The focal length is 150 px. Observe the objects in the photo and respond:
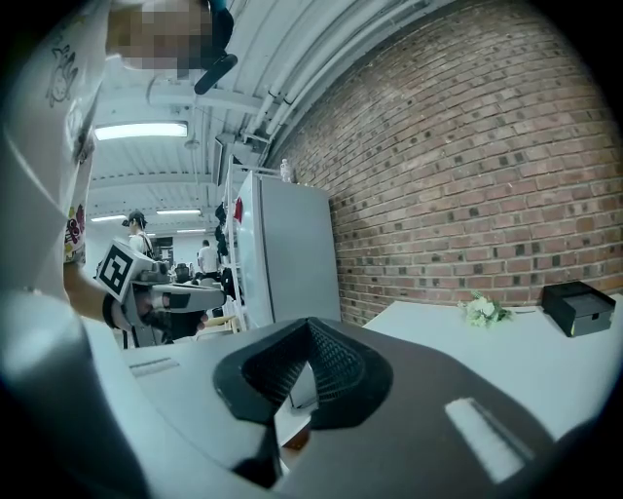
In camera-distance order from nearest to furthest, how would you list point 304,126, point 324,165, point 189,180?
point 324,165 < point 304,126 < point 189,180

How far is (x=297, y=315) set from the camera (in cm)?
78.2

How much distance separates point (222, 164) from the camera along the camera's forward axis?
195.9cm

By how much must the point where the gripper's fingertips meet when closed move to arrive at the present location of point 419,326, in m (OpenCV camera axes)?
(0.416, 0.247, 0.330)

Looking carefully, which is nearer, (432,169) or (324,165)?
(432,169)

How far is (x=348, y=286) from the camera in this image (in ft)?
3.295

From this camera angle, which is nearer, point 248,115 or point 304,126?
point 304,126

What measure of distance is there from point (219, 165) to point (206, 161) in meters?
0.560

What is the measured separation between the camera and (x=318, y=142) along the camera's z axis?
1.128 metres

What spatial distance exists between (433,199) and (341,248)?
646mm

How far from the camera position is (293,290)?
783mm

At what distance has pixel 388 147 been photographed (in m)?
0.671

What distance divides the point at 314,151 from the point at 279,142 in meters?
0.924

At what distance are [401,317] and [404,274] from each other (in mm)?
237

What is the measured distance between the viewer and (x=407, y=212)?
65.2 cm

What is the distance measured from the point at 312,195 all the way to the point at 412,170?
593 millimetres

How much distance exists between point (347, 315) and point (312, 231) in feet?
2.207

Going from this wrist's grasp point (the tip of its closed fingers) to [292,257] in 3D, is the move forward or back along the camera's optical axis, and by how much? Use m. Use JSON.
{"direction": "forward", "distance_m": 0.692}

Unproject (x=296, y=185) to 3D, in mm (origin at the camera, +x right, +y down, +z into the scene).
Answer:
(-83, -375, 858)

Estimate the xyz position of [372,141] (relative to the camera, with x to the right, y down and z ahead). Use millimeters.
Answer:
(380, -640, 743)

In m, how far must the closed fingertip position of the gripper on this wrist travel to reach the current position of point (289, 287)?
0.693

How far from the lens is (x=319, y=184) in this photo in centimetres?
116.9

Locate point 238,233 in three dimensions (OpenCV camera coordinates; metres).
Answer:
(-0.522, -0.098, 1.002)

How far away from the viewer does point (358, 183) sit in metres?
0.867

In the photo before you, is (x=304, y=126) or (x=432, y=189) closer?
(x=432, y=189)

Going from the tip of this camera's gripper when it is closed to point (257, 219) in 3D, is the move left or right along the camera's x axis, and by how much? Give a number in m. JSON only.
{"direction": "left", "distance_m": 0.253}

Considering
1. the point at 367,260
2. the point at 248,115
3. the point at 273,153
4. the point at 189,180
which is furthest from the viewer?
the point at 189,180
